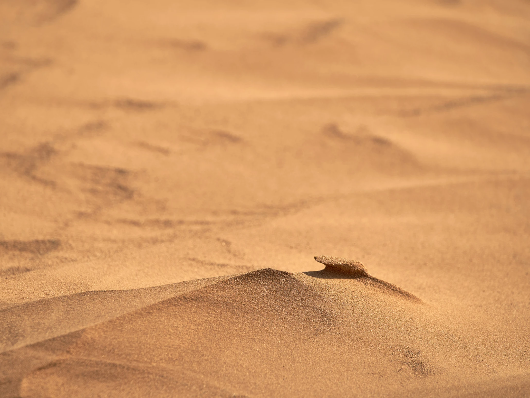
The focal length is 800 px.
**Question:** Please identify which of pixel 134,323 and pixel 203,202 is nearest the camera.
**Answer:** pixel 134,323

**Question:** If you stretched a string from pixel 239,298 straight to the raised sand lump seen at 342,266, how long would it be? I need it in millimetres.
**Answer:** approx. 115 mm

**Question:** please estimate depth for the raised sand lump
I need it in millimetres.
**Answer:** approx. 784 mm

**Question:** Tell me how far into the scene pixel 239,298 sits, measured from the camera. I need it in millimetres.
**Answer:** approx. 736 mm

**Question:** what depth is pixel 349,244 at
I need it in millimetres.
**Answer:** approx. 946 mm

